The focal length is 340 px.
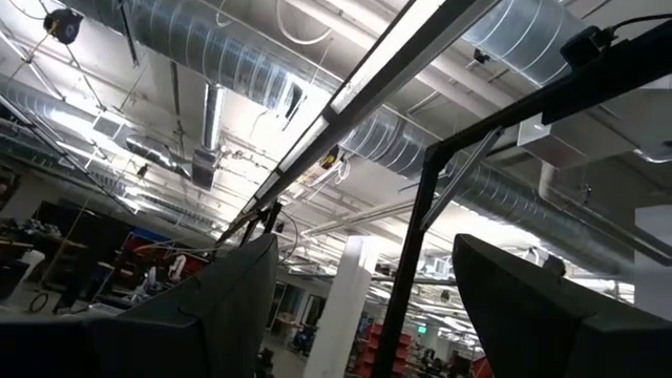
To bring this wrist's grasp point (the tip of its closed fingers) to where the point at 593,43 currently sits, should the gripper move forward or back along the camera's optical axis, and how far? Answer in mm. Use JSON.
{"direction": "forward", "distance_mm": 415}

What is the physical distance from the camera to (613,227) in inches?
103.28

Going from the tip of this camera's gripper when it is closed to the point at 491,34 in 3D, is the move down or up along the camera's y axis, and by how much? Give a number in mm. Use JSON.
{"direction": "up", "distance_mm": 658}

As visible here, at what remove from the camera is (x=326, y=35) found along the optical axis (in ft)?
7.222

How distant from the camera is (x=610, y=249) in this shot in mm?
3167

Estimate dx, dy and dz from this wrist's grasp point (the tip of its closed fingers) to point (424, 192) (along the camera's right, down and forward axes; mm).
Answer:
(214, -17, 773)

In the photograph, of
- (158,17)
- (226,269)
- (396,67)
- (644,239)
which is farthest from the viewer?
(644,239)

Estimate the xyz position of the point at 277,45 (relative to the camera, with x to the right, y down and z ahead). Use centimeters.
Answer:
(-40.5, -97.9, 227.0)

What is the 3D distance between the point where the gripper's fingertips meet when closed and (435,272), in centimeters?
566.0

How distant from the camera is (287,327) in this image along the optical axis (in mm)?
5221

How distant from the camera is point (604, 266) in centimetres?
323.1

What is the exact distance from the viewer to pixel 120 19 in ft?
7.009

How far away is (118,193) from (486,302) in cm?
647.7

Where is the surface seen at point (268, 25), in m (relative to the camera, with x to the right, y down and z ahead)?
(-0.473, -1.126, 2.293)

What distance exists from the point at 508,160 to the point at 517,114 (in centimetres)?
266.9

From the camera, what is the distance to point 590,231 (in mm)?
3109

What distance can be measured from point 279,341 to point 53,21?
465.7cm

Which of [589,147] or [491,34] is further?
[589,147]

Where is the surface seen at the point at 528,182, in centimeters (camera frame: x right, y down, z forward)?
(182.8, -9.3, 324.5)

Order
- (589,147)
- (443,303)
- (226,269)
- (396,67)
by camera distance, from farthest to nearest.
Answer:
(443,303) → (589,147) → (396,67) → (226,269)

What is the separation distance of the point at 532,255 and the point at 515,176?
1.734 metres

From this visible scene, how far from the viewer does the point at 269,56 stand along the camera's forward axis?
2.227 meters

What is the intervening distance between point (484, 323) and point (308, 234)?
575.9cm

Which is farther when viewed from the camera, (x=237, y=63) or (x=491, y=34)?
(x=237, y=63)

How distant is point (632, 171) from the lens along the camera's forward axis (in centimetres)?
270.0

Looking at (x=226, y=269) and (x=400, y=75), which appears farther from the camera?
(x=400, y=75)

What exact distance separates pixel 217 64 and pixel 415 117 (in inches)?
65.27
